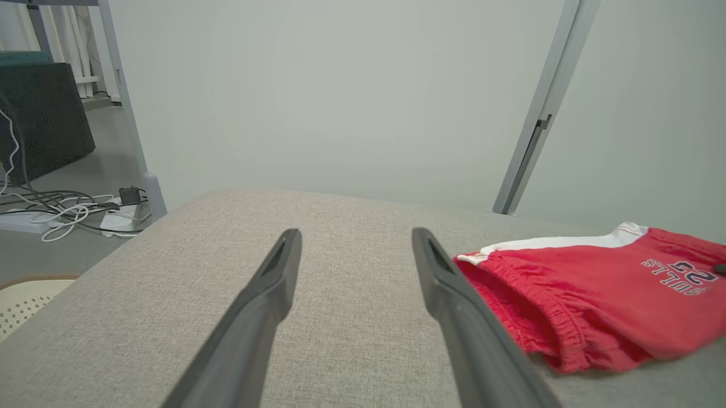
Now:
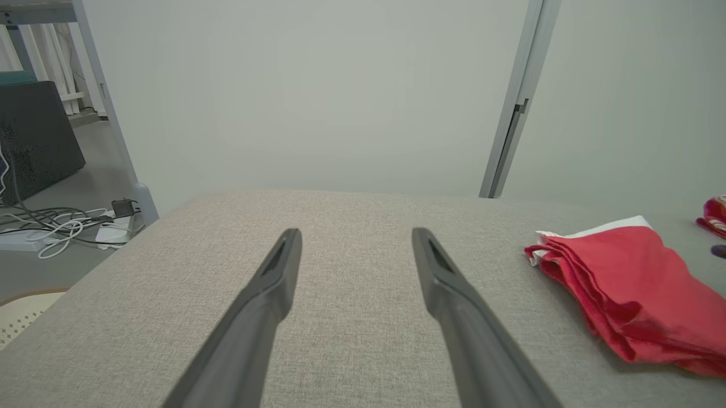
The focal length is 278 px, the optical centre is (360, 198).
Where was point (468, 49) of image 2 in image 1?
[494, 60]
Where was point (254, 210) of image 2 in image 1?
[267, 212]
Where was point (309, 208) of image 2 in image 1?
[324, 214]
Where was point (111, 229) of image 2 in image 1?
[116, 217]
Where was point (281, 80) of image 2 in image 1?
[300, 79]
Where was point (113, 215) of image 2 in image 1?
[120, 203]
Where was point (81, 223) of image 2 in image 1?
[87, 208]
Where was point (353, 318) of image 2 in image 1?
[371, 340]
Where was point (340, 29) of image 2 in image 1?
[365, 30]
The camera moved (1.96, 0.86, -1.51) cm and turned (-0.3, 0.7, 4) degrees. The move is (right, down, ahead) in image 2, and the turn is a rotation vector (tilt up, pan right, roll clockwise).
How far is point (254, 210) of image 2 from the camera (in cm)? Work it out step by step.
Same point in image 1: (267, 212)
Lens distortion: small
With the camera's turn undone = (267, 212) rotated by (0.3, -0.7, -4) degrees = (264, 217)
Parallax in x = 264 - 254 = 10 px
Pixels from centre = 264 - 360 = -96 px
Depth = (focal length * move right - pixels from centre * move ahead) / parallax = (278 * 1.96 - (-96) * (-1.51)) / 10 = (544.88 - 144.96) / 10 = 399.92 / 10 = 40.0 cm
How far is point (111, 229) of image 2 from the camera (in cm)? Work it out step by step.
Same point in image 1: (116, 217)
Lens distortion: too large to triangulate
Depth by eye ~ 101.8 cm
